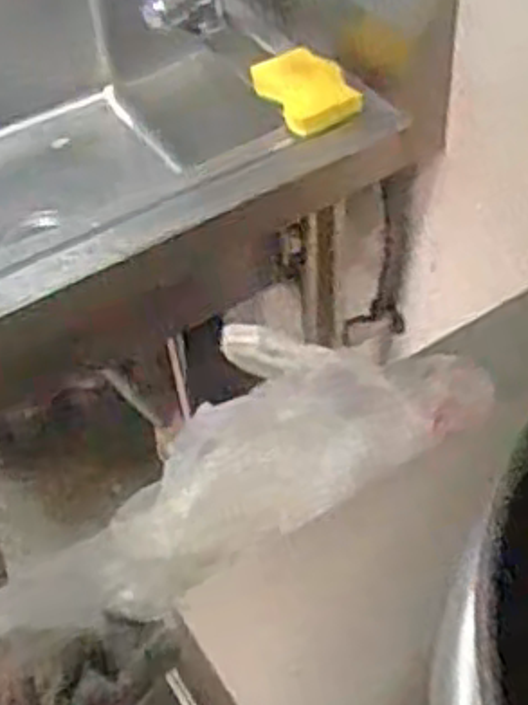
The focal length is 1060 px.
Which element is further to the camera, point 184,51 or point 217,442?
point 184,51

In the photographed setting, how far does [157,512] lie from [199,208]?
1.238ft

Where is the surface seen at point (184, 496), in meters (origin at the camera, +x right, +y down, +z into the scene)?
(-0.042, 0.075, 0.582)

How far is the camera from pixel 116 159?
1.291 meters

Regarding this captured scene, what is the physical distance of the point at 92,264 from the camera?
0.857 meters

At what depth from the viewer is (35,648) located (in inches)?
22.49

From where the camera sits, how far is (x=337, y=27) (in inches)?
40.61

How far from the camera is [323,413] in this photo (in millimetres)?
559

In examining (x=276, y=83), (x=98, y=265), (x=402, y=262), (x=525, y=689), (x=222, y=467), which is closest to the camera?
(x=525, y=689)

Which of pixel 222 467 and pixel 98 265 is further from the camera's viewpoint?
pixel 98 265

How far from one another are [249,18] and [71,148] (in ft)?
1.080

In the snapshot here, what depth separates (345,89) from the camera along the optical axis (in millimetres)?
972

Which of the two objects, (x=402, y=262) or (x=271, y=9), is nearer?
(x=271, y=9)

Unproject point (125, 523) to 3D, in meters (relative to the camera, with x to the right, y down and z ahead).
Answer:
(-0.075, 0.091, 0.595)

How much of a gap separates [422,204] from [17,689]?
70.8cm

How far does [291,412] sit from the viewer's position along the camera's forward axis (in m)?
0.565

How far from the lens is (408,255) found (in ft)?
3.990

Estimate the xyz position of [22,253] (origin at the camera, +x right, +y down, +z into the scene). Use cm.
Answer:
(-20.4, -8.5, 89.6)

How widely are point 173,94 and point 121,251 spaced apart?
55.1cm

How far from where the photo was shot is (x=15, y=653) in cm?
57.2

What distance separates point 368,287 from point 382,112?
0.264 meters

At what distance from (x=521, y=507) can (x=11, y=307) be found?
515 millimetres

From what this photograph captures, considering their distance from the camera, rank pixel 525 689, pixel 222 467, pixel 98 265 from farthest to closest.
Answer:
1. pixel 98 265
2. pixel 222 467
3. pixel 525 689
